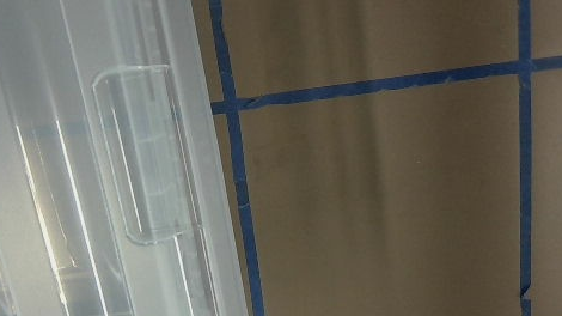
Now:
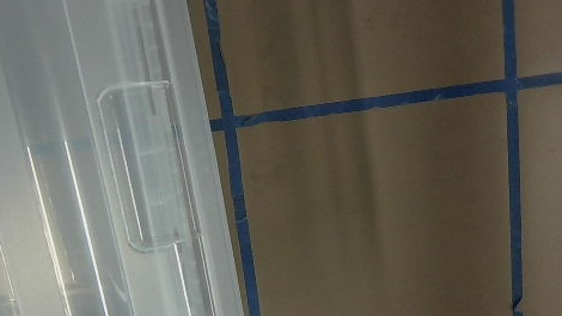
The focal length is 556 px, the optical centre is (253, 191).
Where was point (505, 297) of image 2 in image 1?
[513, 285]
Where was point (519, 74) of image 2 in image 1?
[533, 56]
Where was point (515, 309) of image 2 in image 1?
[523, 297]
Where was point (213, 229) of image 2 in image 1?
[215, 221]
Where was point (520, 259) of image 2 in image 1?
[530, 246]
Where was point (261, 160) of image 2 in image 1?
[263, 145]
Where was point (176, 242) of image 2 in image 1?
[176, 234]
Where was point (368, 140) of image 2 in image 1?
[375, 124]
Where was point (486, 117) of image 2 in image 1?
[497, 100]
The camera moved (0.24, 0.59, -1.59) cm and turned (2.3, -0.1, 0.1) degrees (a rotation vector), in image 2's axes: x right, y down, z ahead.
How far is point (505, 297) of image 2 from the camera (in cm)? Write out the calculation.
In image 1: (513, 285)
Lens distortion: small
Corrected for the turn = (513, 285) rotated by (-2.3, 0.1, -0.1) degrees = (516, 308)
Shift in x = 516 - 505 = 11 px
Pixels from centre = 516 - 253 = 263 px
Depth = (focal length · move right - pixels from centre · move ahead) / shift = (556 · 0.24 - 263 · (-1.59)) / 11 = (133.44 - (-418.17)) / 11 = 551.61 / 11 = 50.1 cm
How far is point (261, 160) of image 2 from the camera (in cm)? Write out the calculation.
In image 1: (263, 145)
Lens distortion: small
Corrected for the turn = (263, 145) rotated by (-2.3, 0.1, -0.1) degrees = (264, 167)
Shift in y = 167 - 160 = 7 px, too small to triangulate
Depth by eye ≈ 47.0 cm
